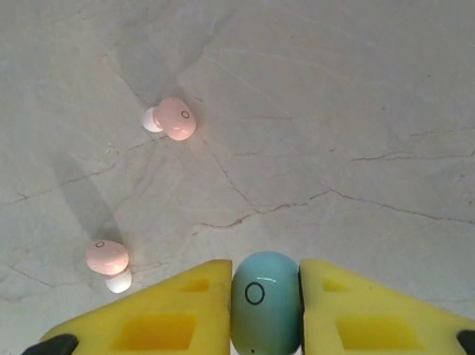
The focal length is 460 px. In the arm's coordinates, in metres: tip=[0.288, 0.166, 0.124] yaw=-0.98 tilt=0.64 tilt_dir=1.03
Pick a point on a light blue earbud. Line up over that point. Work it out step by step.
Light blue earbud: at (264, 315)
Spot straight below the gripper: (265, 285)
Error right in the picture ≈ 0.002 m
Error up in the picture ≈ -0.003 m
Picture right, in the arm's axes = (cos(yaw), sin(yaw)) = (cos(-0.98), sin(-0.98)) = (0.557, -0.830)
Picture up, in the arm's axes = (-sin(yaw), cos(yaw)) = (0.830, 0.557)
Move = error right * picture right + error up * picture up = 0.002 * (0.557, -0.830) + (-0.003) * (0.830, 0.557) = (-0.001, -0.003) m
Goal = tip + move = (0.288, 0.166) + (-0.001, -0.003) = (0.287, 0.163) m
Length of the move = sqrt((-0.001)^2 + (-0.003)^2) = 0.003 m
Lined up before the move (within 0.02 m)? 0.003 < 0.02, so yes
